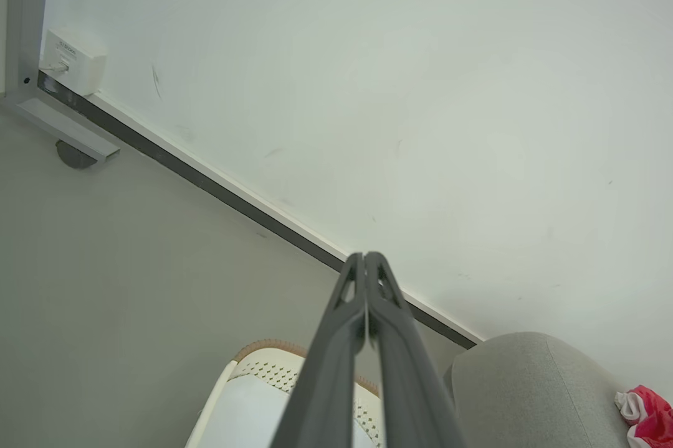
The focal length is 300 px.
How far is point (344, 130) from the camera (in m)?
0.624
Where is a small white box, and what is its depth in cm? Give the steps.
Position in the image: (74, 50)
Endpoints: (62, 84), (83, 36)
Apparent size = sqrt((83 - 62)**2 + (84 - 36)**2) = 52 px
True size ~ 10.0 cm
Depth = focal length * true size / apparent size = 300 * 10.0 / 52 = 57.7 cm
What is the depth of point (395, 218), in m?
0.735
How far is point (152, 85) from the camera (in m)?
0.603
